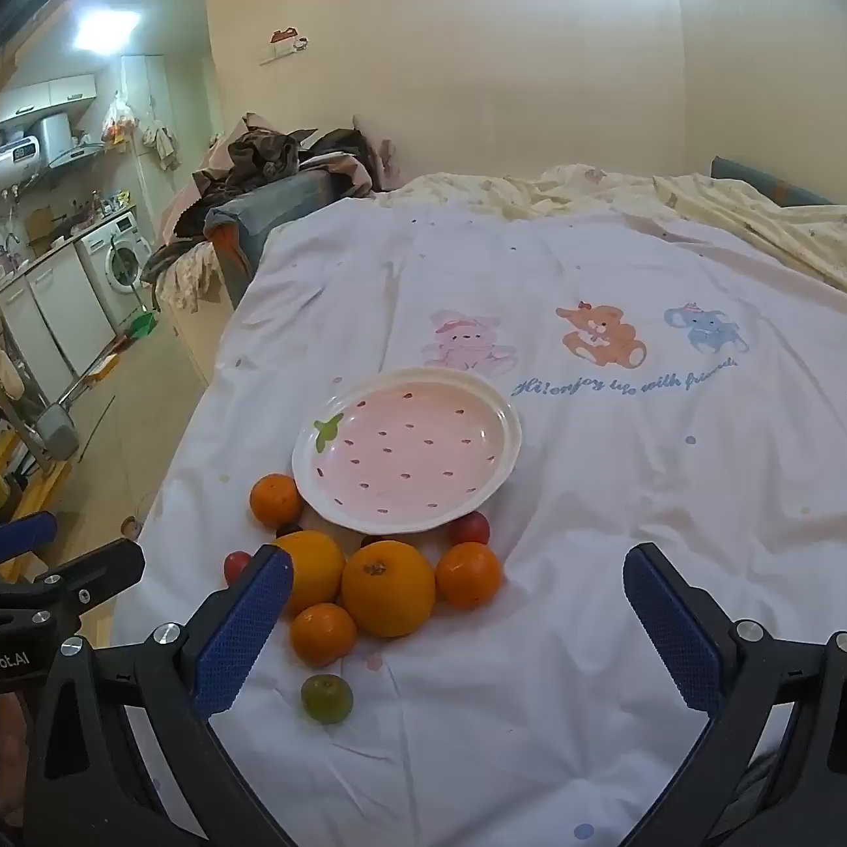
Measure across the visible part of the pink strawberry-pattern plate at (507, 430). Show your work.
True span ~ 19.7 cm
Opposite edges: (304, 498), (511, 405)
Apparent span = sqrt((511 - 304)**2 + (498 - 405)**2) = 227 px
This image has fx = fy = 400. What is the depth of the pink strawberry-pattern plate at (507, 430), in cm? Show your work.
Distance = focal length * true span / apparent span = 400 * 19.7 / 227 = 34.7 cm
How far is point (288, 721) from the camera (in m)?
0.178
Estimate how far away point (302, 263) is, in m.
0.609
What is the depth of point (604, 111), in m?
1.212
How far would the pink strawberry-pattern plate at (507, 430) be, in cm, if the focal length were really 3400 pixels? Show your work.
Distance = focal length * true span / apparent span = 3400 * 19.7 / 227 = 295.1 cm
